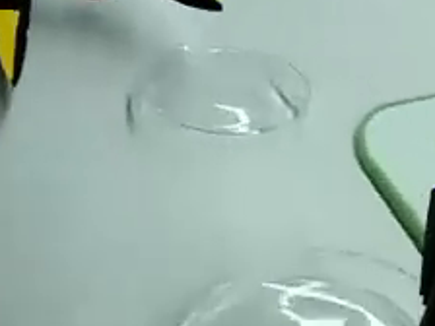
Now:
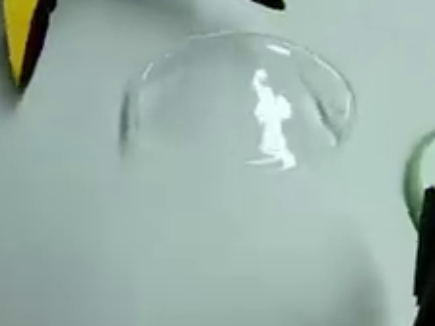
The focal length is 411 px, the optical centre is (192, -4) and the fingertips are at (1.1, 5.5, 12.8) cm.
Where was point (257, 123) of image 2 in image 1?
[228, 108]
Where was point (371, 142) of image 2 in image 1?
[325, 118]
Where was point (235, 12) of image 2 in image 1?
[189, 26]
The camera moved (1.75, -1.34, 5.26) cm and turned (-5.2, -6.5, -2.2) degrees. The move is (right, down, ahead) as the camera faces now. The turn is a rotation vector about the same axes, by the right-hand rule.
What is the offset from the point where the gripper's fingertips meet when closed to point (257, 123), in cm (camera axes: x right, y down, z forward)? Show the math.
Same point in image 1: (228, 108)
Lens distortion: small
With the camera's turn undone = (228, 108) rotated by (5.2, 6.5, 2.2) degrees = (271, 72)
Shift in y = 72 - 123 = -51 px
Pixels from centre = 72 - (-4) = 76 px
Depth = (focal length · move down - pixels from centre · move ahead) / shift = (411 · (-1.34) - 76 · 5.26) / (-51) = (-550.74 - 399.76) / (-51) = -950.5 / (-51) = 18.6 cm
Right of the camera ≈ 3.1 cm
Down from the camera ≈ 6.0 cm
From the fingertips = (right, down, depth) - fingertips = (3.1, 6.0, 18.6) - (1.1, 5.5, 12.8) = (2.0, 0.5, 5.8) cm
If I closed now, would that point be between the fingertips? no
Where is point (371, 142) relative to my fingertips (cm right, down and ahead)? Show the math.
Same point in image 1: (325, 118)
Lens distortion: too large to triangulate
Depth by eye ≈ 17.4 cm
Right of the camera ≈ 8.6 cm
Down from the camera ≈ 7.0 cm
From the fingertips = (right, down, depth) - fingertips = (8.6, 7.0, 17.4) - (1.1, 5.5, 12.8) = (7.5, 1.5, 4.6) cm
If I closed now, would that point be between the fingertips? no
